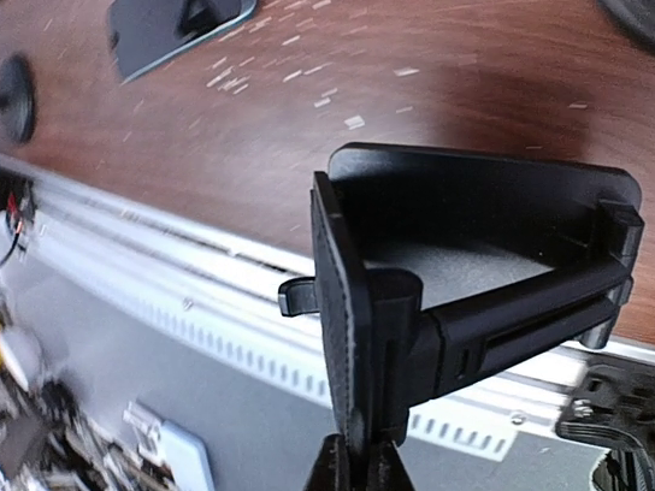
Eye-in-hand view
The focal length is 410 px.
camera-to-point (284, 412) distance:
34.4 centimeters
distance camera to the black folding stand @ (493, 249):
13.9 centimeters
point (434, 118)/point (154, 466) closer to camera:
Point (434, 118)
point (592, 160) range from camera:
17.0 centimeters
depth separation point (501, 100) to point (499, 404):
6.3 centimeters
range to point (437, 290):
15.0 centimeters
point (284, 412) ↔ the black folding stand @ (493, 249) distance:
27.1 centimeters
